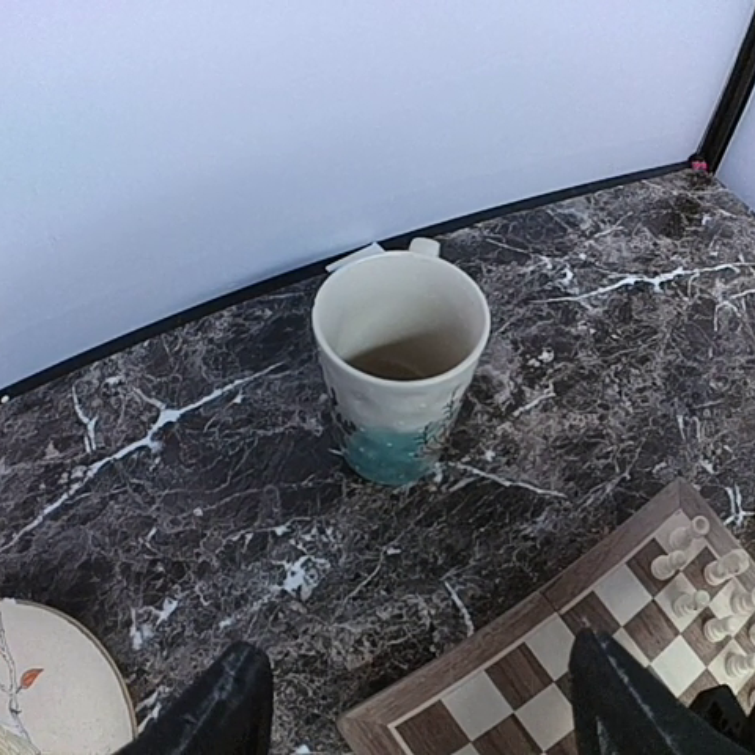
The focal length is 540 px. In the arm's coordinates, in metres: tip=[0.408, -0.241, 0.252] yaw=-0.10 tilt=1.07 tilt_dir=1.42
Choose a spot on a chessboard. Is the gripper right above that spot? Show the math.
Chessboard: at (494, 696)
Where the gripper would land: (393, 708)
Gap right in the image ≈ 0.057 m
Gap up in the image ≈ 0.006 m
Image right, in the arm's axes = (cos(yaw), sin(yaw)) = (cos(-0.10), sin(-0.10)) = (0.995, -0.100)
Image up, in the arm's axes = (-sin(yaw), cos(yaw)) = (0.100, 0.995)
Move = gap right × image right + gap up × image up = 0.057 × (0.995, -0.100) + 0.006 × (0.100, 0.995) = (0.057, 0.000) m
New position = tip + move = (0.408, -0.241) + (0.057, 0.000) = (0.465, -0.241) m
Distance to move = √(0.057² + 0.000²) = 0.057 m
Lined up (within 0.02 m)? 0.057 ≥ 0.02, so no
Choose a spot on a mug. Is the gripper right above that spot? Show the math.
Mug: at (400, 321)
Where the gripper would land: (393, 708)
Gap right in the image ≈ 0.001 m
Gap up in the image ≈ 0.217 m
Image right, in the arm's axes = (cos(yaw), sin(yaw)) = (cos(-0.10), sin(-0.10)) = (0.995, -0.100)
Image up, in the arm's axes = (-sin(yaw), cos(yaw)) = (0.100, 0.995)
Move = gap right × image right + gap up × image up = 0.001 × (0.995, -0.100) + 0.217 × (0.100, 0.995) = (0.023, 0.216) m
New position = tip + move = (0.408, -0.241) + (0.023, 0.216) = (0.431, -0.025) m
Distance to move = √(0.023² + 0.216²) = 0.217 m
Lined up (within 0.02 m)? 0.217 ≥ 0.02, so no
